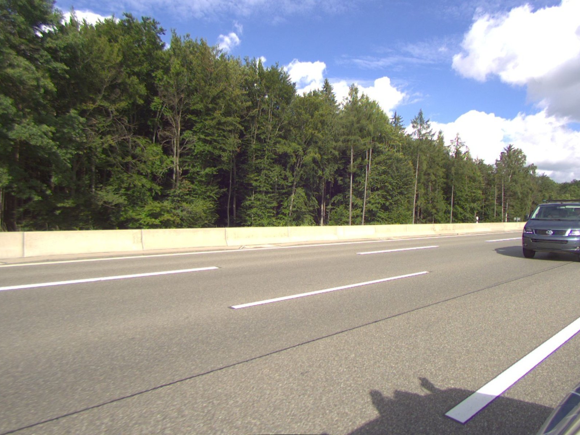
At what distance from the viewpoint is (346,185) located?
234 feet

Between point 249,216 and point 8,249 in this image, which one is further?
point 249,216

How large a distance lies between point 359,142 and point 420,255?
50025mm

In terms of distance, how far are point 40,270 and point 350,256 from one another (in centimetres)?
910

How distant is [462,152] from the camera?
259 ft

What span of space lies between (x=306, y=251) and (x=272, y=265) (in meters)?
3.85

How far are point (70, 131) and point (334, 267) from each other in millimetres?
26431

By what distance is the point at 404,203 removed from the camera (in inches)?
2638

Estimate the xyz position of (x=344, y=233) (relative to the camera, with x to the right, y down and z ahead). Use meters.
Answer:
(3.11, 0.86, 20.42)

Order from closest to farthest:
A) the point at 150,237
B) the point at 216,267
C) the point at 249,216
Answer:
the point at 216,267 → the point at 150,237 → the point at 249,216

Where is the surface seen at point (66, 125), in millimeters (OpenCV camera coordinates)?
(-18208, -7194, 29333)

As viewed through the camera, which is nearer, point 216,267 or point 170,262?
point 216,267

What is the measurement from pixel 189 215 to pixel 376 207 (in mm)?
34908

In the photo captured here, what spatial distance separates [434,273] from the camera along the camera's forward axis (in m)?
8.88

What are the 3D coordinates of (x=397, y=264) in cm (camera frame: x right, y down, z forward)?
(316, 132, 1055)

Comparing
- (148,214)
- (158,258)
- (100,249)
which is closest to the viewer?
(158,258)

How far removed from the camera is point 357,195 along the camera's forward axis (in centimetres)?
7046

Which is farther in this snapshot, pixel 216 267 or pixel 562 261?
pixel 562 261

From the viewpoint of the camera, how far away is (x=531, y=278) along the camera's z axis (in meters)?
8.31

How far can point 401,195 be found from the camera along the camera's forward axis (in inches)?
2557

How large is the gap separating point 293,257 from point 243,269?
110 inches

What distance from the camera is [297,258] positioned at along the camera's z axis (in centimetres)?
1175

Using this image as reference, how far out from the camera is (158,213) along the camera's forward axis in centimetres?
3587
